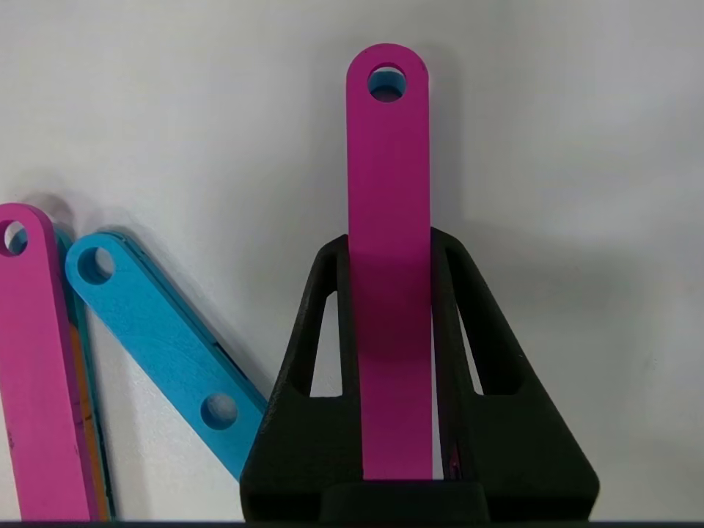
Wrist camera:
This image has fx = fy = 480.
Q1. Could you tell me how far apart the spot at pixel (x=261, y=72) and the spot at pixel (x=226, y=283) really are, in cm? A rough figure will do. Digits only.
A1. 6

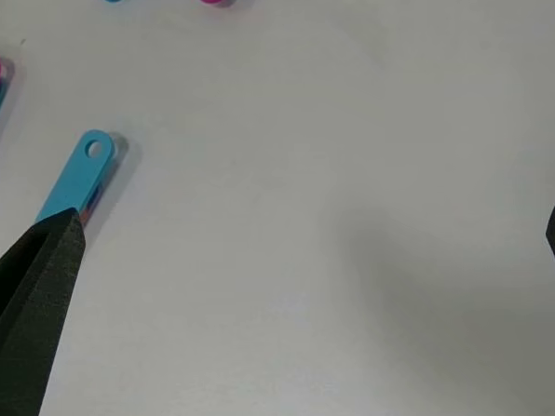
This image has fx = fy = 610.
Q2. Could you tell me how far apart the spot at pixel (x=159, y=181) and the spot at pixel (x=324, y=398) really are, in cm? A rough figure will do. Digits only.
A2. 13

